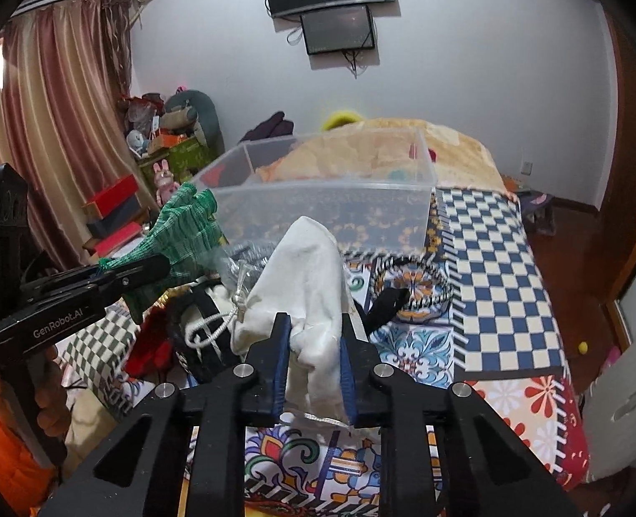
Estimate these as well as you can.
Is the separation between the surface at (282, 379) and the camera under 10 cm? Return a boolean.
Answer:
true
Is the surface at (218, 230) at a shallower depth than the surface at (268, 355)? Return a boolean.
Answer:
false
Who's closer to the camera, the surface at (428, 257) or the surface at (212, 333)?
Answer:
the surface at (212, 333)
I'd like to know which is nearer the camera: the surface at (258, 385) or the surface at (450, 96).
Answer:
the surface at (258, 385)
